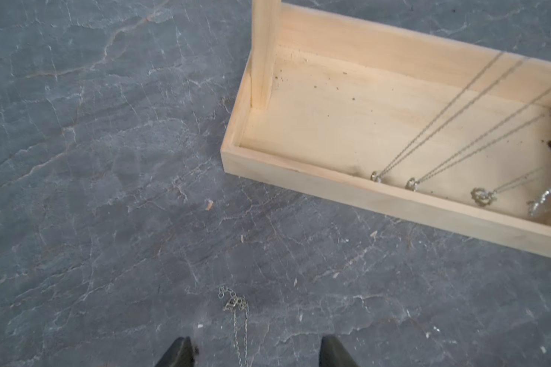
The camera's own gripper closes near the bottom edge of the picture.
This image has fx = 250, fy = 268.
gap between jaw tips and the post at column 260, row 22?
About 18.2 cm from the post at column 260, row 22.
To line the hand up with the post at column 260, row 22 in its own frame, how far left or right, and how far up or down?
Shift 0.7 cm right and 11.9 cm up.
